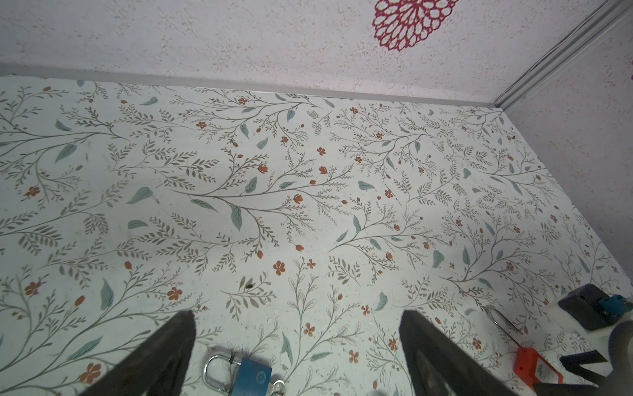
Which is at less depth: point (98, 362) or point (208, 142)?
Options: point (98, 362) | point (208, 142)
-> point (98, 362)
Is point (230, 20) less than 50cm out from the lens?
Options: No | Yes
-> Yes
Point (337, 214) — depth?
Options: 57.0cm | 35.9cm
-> 35.9cm
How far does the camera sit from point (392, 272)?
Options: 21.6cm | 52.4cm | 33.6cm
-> 33.6cm
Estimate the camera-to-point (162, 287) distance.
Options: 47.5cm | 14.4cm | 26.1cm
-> 26.1cm
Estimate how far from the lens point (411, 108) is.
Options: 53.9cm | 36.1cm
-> 53.9cm
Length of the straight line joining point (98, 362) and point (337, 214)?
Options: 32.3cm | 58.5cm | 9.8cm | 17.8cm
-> 32.3cm
